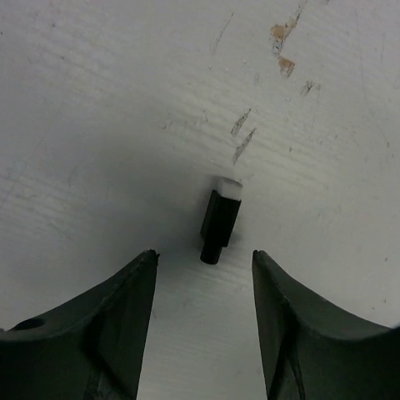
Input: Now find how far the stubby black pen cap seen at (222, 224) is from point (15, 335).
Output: Looks like 9.2 cm.
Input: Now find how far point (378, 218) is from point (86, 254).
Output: Looks like 15.3 cm.
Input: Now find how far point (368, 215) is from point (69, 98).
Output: Looks like 15.7 cm.
